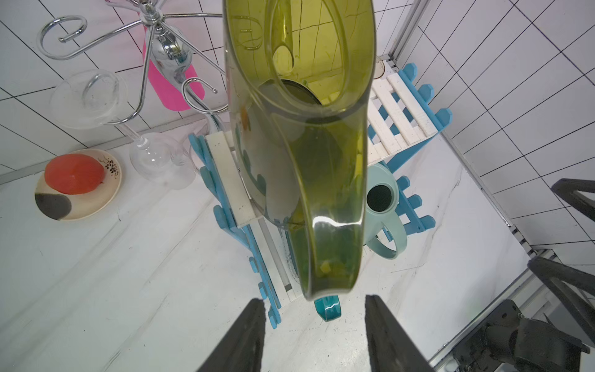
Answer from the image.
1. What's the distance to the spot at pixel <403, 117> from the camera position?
260 mm.
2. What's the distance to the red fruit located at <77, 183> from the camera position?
404 mm.
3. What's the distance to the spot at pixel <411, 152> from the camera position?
276 mm.
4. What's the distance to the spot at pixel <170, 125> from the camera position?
529 mm.
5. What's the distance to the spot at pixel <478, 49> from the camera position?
506 mm.
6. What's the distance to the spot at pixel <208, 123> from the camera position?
533 mm.
